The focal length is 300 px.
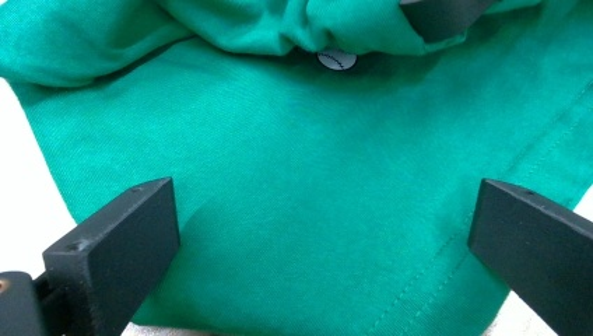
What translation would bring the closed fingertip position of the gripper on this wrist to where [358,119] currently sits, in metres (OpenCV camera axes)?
(0.012, -0.024, -0.010)

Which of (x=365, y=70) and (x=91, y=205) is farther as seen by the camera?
(x=365, y=70)

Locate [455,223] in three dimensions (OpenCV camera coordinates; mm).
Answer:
(46, 16, 88)

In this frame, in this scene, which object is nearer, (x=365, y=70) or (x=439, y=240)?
(x=439, y=240)

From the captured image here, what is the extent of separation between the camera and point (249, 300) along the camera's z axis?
0.250ft

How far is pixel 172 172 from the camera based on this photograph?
3.72 inches

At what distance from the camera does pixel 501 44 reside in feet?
0.409

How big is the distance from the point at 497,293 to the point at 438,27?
2.90 inches

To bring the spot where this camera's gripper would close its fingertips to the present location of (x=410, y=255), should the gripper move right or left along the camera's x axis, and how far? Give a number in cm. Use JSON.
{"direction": "right", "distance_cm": 2.2}

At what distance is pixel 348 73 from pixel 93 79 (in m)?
0.095

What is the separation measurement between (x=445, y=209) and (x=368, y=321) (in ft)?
0.128

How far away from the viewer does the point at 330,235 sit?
0.086 m

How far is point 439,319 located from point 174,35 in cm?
12.6

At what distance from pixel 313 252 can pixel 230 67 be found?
0.078 m

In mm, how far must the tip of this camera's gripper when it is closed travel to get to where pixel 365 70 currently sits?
50

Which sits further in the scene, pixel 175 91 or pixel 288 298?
pixel 175 91

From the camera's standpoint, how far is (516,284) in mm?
70

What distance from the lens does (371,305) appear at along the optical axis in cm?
7.6

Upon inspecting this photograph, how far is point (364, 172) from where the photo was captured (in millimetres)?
95

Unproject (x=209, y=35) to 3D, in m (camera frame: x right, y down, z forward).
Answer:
(-0.032, -0.048, 0.111)

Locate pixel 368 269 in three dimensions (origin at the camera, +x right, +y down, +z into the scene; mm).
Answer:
(19, 27, 81)

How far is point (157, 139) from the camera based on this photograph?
10.1 cm

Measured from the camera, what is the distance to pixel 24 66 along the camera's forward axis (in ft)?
0.322

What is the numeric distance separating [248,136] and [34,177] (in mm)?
78

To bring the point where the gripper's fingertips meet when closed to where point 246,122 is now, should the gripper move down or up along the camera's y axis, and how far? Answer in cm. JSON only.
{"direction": "up", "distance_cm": 2.3}
